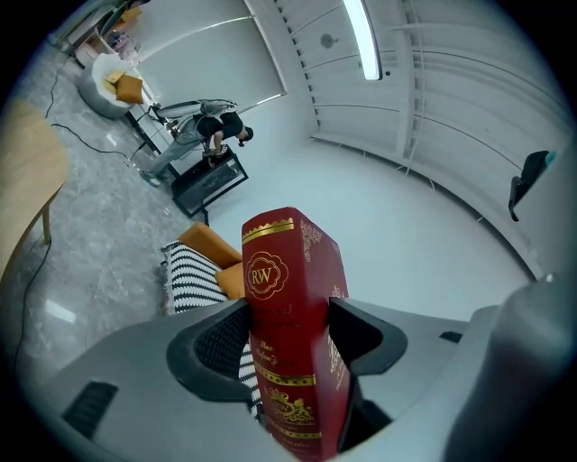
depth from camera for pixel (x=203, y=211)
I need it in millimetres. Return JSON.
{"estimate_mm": 2113}
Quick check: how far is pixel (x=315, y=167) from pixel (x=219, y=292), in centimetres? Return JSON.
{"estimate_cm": 197.7}
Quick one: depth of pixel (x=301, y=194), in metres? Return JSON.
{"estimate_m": 1.670}
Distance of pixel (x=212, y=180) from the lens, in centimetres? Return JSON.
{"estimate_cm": 157.4}
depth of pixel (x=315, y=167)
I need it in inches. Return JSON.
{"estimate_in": 75.7}
